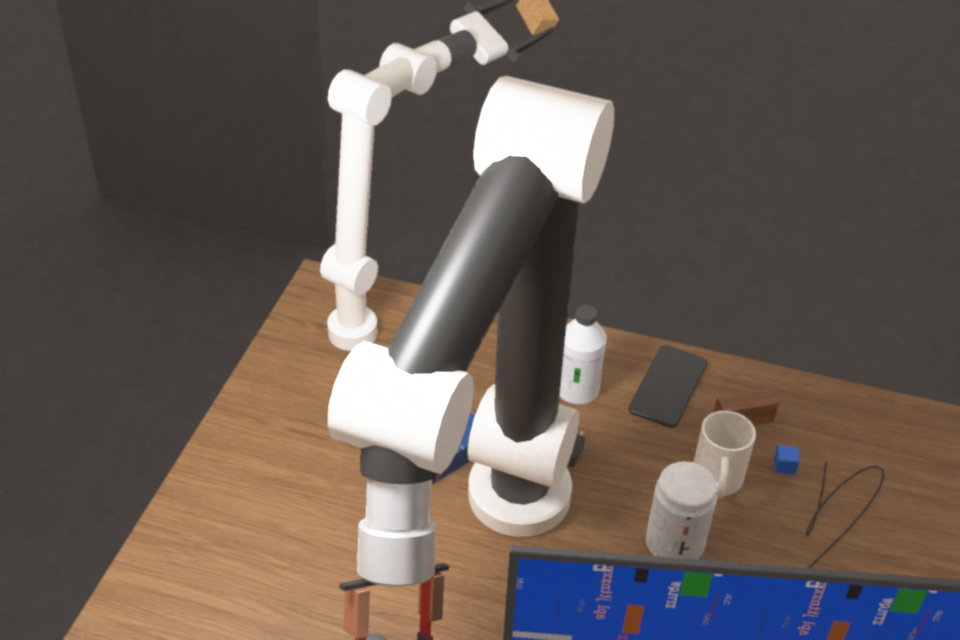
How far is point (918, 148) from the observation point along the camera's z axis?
362.0 centimetres

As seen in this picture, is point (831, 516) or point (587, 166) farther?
point (831, 516)

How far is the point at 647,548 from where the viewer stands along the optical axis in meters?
1.659

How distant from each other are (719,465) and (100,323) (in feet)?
5.932

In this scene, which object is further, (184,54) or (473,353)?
(184,54)

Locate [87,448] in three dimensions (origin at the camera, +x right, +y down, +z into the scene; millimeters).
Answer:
(-856, 280, 2700)

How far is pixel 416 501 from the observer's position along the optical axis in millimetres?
1265

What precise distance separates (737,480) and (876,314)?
1.531 meters

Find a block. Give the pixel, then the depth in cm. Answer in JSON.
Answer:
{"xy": [751, 405], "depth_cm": 179.8}

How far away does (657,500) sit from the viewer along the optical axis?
158.5 cm

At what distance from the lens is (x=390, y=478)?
1.248 metres

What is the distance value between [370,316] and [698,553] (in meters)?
0.628

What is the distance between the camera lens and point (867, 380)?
2919mm

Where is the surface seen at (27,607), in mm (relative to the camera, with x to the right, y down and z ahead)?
(-879, 558, 2403)

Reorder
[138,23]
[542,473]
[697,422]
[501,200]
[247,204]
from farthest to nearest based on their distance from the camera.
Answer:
[247,204] → [138,23] → [697,422] → [542,473] → [501,200]

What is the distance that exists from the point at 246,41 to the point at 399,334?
1776 mm

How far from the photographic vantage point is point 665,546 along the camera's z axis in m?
1.615

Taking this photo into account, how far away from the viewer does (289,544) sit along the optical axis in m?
1.648
